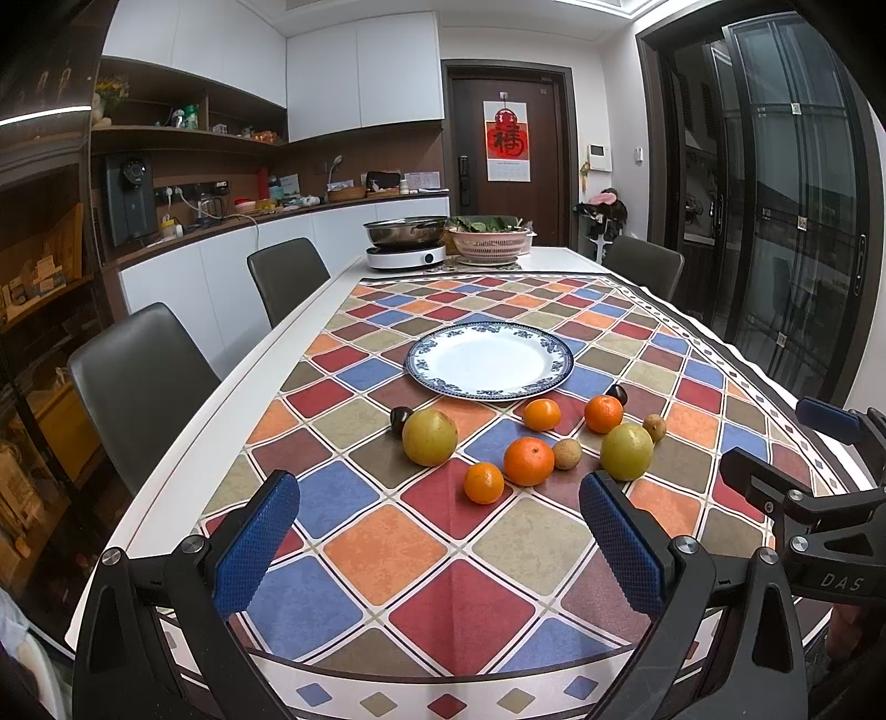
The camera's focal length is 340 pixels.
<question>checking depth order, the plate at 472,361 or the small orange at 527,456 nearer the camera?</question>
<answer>the small orange</answer>
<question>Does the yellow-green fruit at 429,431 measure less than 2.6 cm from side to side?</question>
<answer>no</answer>
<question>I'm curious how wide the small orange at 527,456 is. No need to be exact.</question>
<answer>approx. 4 cm</answer>
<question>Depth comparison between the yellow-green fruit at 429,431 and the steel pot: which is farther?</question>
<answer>the steel pot</answer>
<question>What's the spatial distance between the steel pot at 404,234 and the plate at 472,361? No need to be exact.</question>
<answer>approx. 62 cm</answer>
